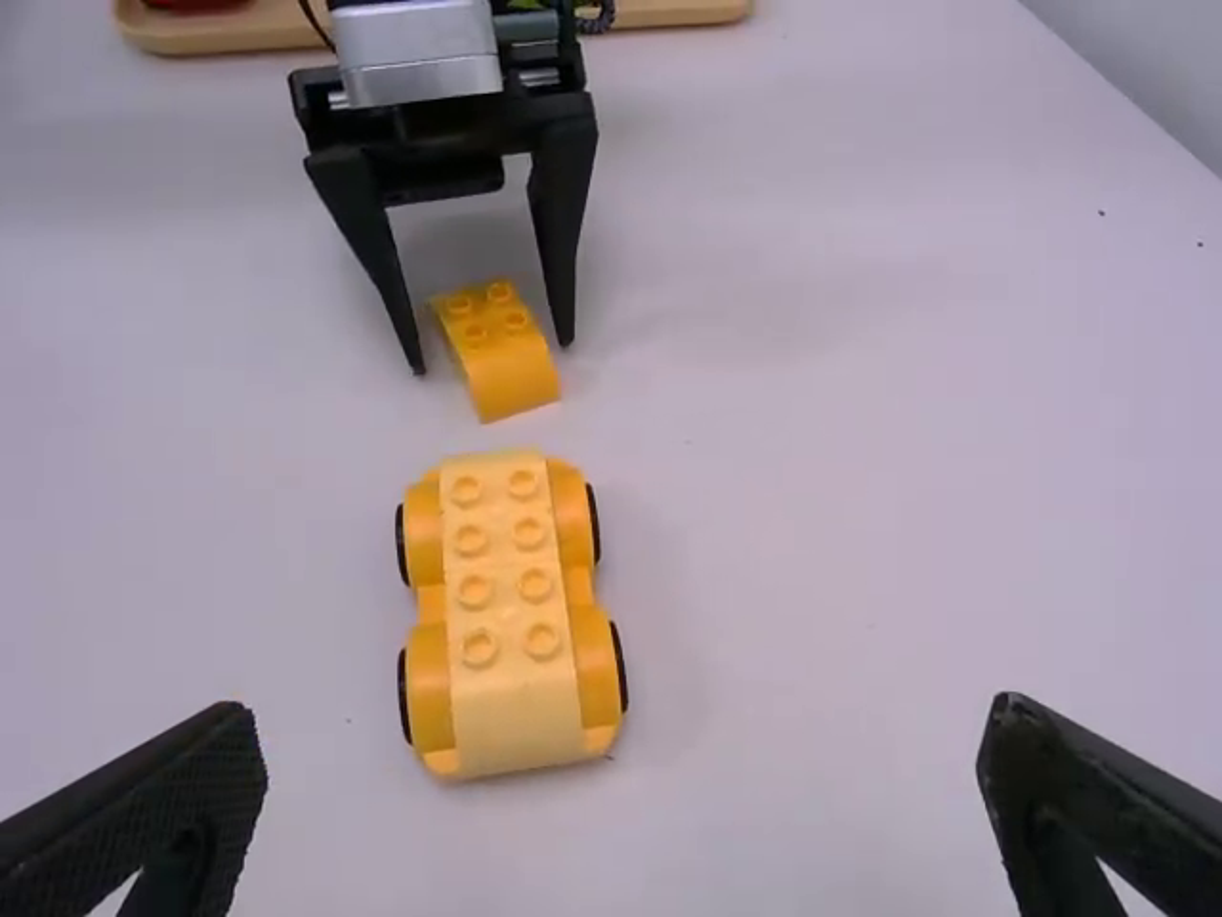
Prompt: Would the yellow block at (493, 335) need a longer hook than the yellow car to pull it in to the camera?
(A) yes
(B) no
Response: (A) yes

Prompt: Does reaching the yellow car with the camera take a longer move than reaching the yellow block at (493, 335)?
(A) yes
(B) no
Response: (B) no

